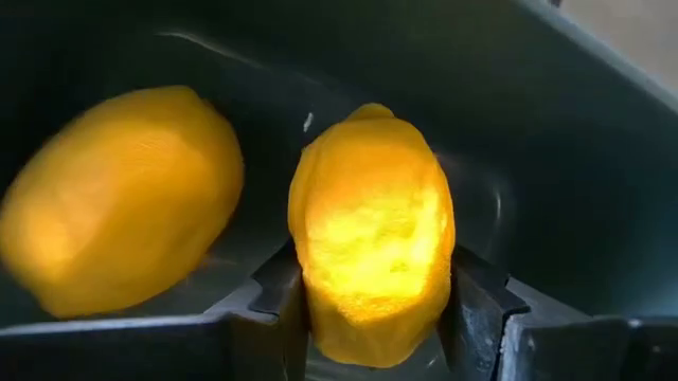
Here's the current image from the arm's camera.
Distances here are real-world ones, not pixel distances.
Tell me the distance between the spot at pixel (377, 187) and the spot at pixel (23, 268). I'd say 0.086 metres.
Tell me the distance between the spot at pixel (266, 197) and the spot at pixel (177, 64). I'd say 0.056 metres.
Tell me the distance between the spot at pixel (64, 169) and the spot at pixel (129, 176). I'd say 0.015 metres.
How far off is the spot at pixel (117, 20) from whoever took this picture? 0.108 metres or so.
Check whether the spot at pixel (266, 197) lies at a greater depth than the spot at pixel (129, 176). yes
Tell me the distance between the camera and the spot at pixel (177, 64). About 0.119 metres.
From the camera, how far is the spot at pixel (377, 187)? The spot at pixel (377, 187) sits about 0.079 metres away.
